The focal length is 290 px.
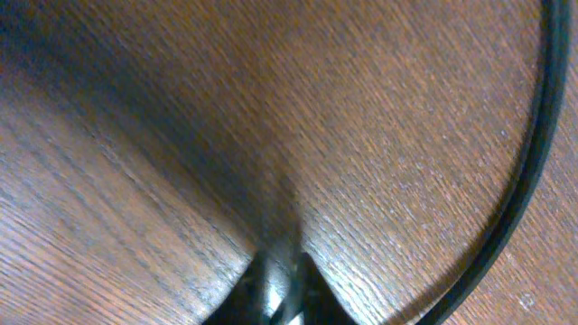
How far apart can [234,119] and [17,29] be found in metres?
0.057

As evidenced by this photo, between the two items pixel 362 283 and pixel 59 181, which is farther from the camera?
pixel 362 283

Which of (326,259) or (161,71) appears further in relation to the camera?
(326,259)

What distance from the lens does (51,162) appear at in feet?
0.271

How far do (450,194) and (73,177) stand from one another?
0.399 ft

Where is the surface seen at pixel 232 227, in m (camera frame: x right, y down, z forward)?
(-0.019, 0.021, 0.096)

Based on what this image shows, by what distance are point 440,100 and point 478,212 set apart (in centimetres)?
4.6

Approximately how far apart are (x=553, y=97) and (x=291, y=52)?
0.297 ft

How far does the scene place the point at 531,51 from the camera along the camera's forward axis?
9.3 cm

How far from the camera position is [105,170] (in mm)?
85

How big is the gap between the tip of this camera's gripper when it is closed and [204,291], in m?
0.031

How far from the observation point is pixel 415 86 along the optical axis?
0.091 m

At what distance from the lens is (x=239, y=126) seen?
0.087 metres

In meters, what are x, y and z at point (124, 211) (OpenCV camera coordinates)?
(-0.051, 0.015, 0.089)

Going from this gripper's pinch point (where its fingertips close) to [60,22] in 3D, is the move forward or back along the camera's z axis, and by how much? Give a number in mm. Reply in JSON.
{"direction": "back", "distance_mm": 22}

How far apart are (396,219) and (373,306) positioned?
0.037 metres

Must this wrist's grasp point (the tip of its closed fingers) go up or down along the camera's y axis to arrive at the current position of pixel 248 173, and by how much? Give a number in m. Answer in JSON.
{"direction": "up", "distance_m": 0.030}

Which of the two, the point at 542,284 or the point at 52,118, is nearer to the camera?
the point at 52,118

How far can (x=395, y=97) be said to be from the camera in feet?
0.299

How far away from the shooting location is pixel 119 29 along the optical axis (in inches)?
2.99

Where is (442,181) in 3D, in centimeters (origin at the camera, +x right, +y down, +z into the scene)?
(5.3, 0.7, 10.2)

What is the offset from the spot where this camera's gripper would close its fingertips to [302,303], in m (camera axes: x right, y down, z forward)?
(0.005, 0.017, 0.010)

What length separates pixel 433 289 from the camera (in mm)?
114

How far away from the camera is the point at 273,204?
3.75 inches

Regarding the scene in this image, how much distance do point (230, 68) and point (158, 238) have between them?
58 millimetres
